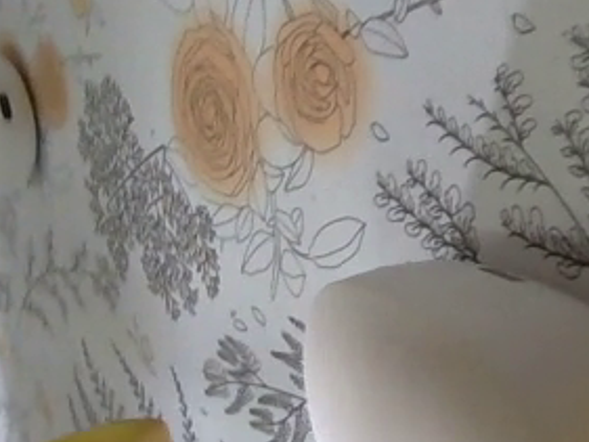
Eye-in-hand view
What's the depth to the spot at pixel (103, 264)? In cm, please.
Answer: about 27 centimetres
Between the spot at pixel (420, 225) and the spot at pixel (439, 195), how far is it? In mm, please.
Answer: about 8 millimetres
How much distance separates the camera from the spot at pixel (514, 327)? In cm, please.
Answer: about 10 centimetres
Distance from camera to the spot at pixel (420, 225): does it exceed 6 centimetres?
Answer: yep
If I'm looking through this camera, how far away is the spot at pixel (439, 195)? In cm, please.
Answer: about 13 centimetres
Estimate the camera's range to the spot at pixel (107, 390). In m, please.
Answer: about 0.29 metres
